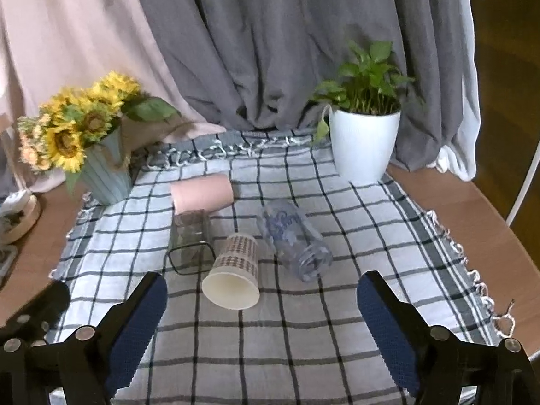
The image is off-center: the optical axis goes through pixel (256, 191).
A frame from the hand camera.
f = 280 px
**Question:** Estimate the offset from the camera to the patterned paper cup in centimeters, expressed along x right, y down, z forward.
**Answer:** -3.7, 10.6, 33.7

